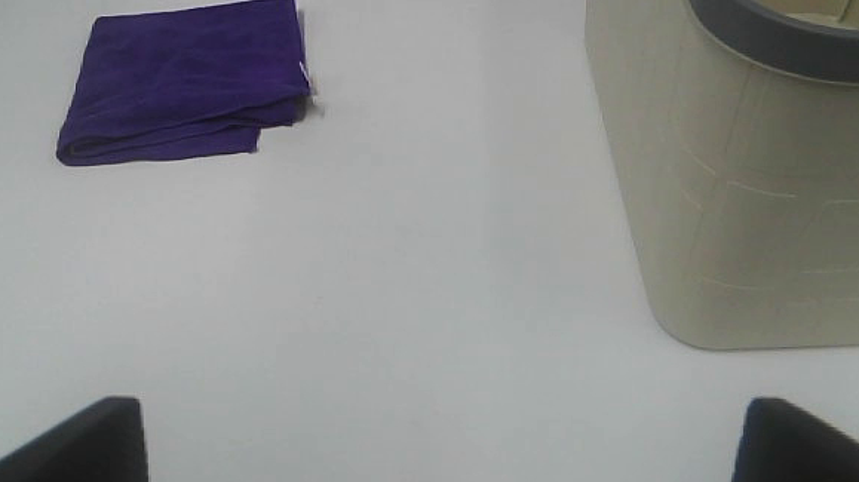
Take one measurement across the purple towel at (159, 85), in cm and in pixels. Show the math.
True span ≈ 16.8 cm
Edge pixels: (74, 95), (304, 69)
Span in pixels = √((304 − 74)² + (95 − 69)²) = 231 px
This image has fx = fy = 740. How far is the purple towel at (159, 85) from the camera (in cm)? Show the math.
Distance = focal length × true span / span in pixels = 740 × 16.8 / 231 = 53.8 cm
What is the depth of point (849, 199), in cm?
30.9
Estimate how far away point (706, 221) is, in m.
0.339
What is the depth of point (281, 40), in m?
0.578
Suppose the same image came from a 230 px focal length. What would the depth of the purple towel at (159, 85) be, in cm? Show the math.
Distance = focal length × true span / span in pixels = 230 × 16.8 / 231 = 16.7 cm
